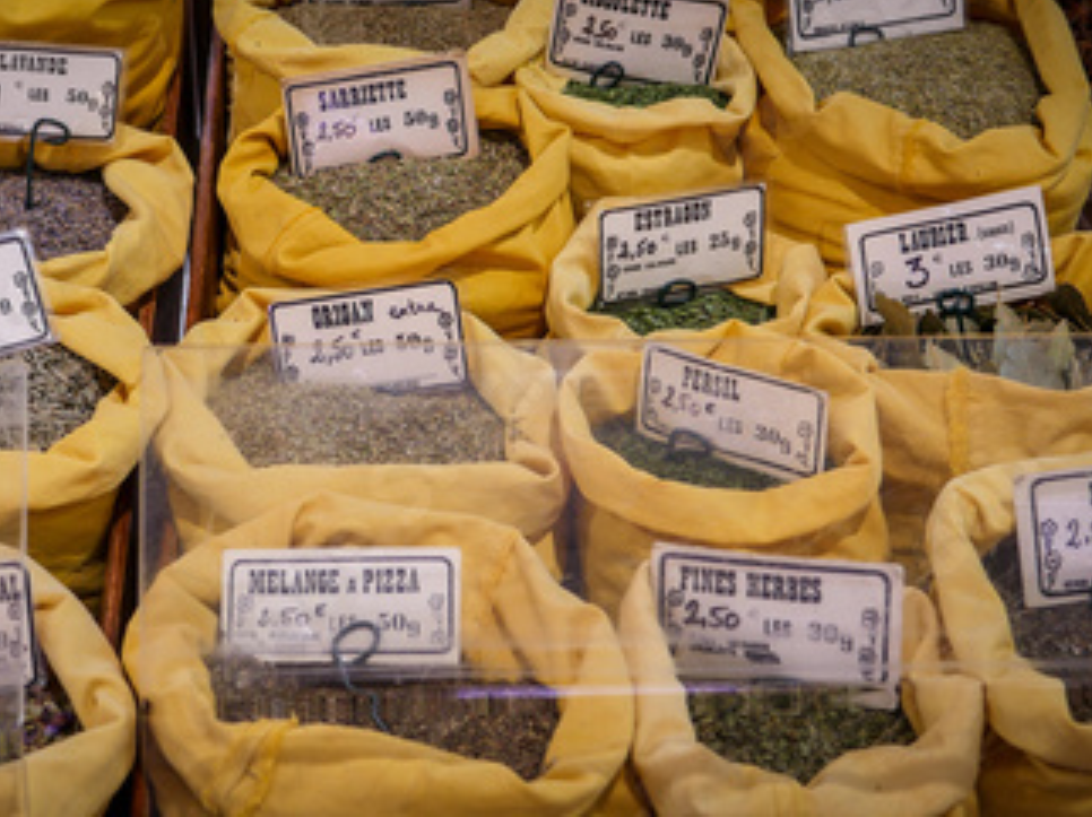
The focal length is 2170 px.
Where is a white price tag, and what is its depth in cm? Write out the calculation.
Location: (781, 615)
Edges: (656, 601), (903, 635)
Apparent span = √((903 - 656)² + (635 - 601)²) = 249 px
Real span ≈ 11.0 cm
Depth = focal length · real span / apparent span = 2170 · 11.0 / 249 = 95.9 cm
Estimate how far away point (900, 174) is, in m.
1.26
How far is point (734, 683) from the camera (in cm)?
94.1
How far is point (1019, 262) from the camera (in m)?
1.22
